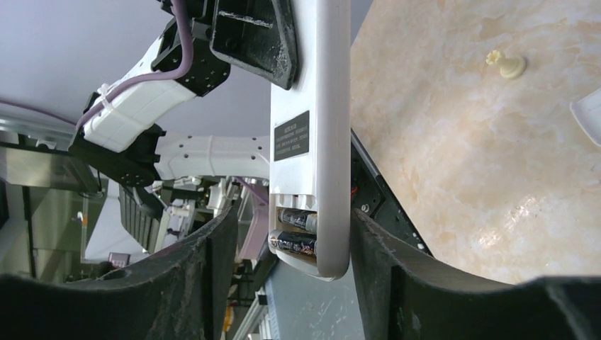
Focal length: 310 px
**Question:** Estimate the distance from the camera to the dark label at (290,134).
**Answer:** approx. 13.6 centimeters

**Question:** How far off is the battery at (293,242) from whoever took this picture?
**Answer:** approx. 13.8 centimeters

